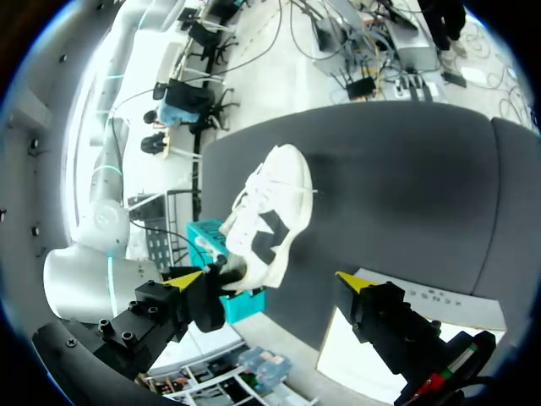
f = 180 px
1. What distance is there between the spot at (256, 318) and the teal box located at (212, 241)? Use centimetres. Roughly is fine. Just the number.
206
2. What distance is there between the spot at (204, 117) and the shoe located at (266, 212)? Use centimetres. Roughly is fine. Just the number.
239
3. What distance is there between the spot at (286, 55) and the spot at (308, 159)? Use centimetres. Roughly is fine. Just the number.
169
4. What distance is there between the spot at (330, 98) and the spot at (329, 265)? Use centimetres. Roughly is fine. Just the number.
111
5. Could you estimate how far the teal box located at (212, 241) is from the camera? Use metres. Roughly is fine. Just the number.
0.56
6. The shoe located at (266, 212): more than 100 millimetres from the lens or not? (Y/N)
Y
